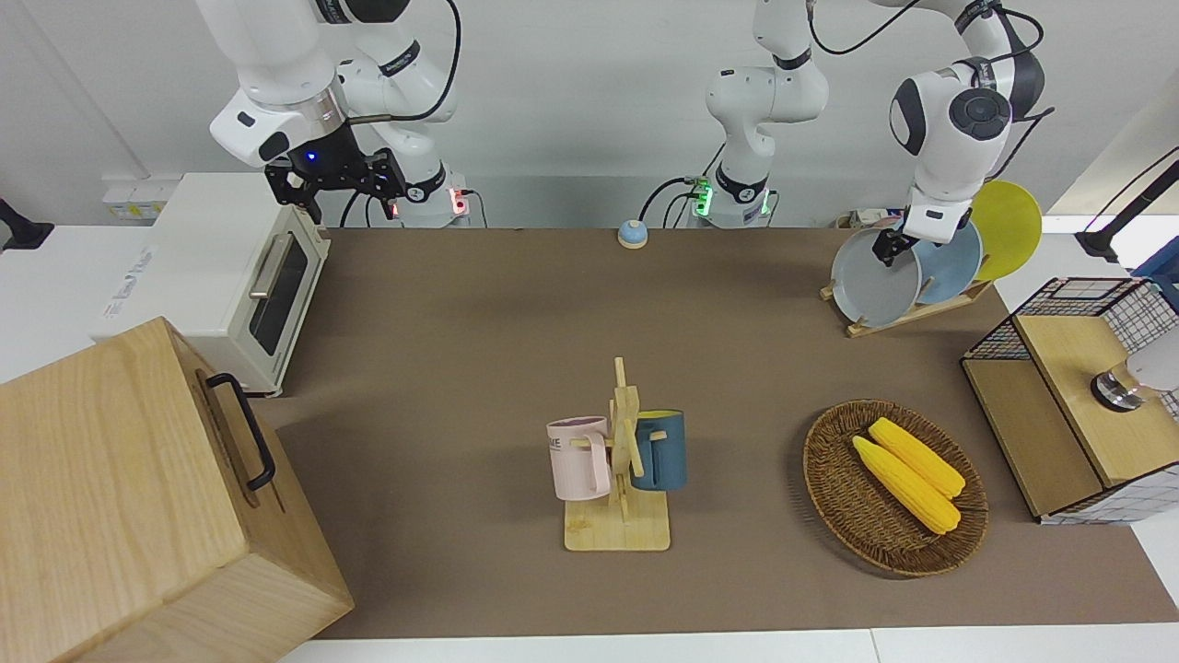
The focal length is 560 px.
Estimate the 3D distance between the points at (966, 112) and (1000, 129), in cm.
4.4
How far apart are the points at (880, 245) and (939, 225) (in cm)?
13.7
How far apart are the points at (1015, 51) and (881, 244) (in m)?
0.311
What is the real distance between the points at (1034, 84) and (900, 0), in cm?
22.6
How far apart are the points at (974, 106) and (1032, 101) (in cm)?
12.6
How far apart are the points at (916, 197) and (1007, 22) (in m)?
0.250
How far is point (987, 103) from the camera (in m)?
0.703
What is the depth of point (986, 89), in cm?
70.8
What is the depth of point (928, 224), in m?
0.819
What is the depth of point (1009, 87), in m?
0.752
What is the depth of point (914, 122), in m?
0.777
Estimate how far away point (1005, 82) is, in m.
0.752
